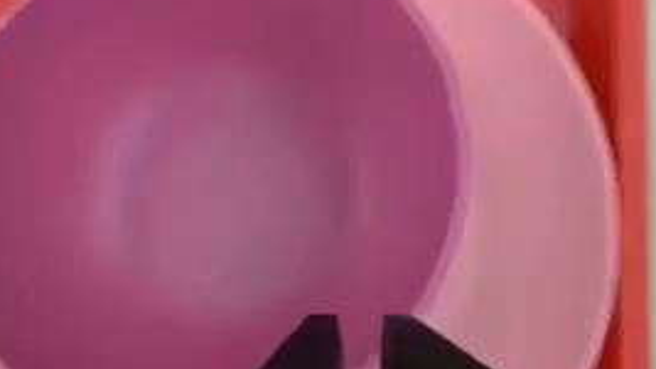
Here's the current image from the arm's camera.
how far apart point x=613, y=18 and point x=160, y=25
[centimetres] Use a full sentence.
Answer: The distance from point x=613, y=18 to point x=160, y=25 is 15.2cm.
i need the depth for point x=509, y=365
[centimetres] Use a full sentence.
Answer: From where the picture was taken, point x=509, y=365 is about 25.0cm away.
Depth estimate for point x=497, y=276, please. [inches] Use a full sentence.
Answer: Point x=497, y=276 sits 10.3in from the camera.
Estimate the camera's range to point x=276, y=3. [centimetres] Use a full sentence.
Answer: Point x=276, y=3 lies at roughly 25.0cm from the camera.
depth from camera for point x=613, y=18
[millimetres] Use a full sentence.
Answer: From the viewpoint of this photo, point x=613, y=18 is 280mm away.
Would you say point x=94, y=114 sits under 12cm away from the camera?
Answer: No
